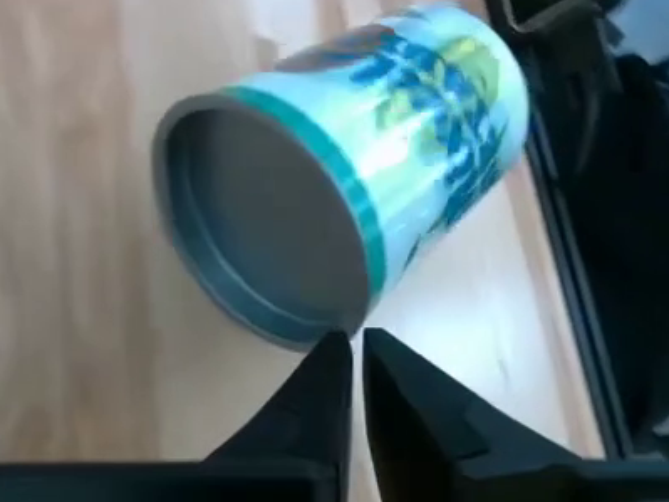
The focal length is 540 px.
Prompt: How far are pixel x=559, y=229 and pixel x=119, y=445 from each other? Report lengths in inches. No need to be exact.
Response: 8

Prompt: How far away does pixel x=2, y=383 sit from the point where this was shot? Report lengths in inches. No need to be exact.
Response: 4

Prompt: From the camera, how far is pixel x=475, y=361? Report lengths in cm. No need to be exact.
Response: 20

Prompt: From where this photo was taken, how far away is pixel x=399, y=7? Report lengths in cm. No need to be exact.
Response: 23

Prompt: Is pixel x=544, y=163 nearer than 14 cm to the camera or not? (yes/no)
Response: no

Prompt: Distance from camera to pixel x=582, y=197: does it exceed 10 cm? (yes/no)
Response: yes

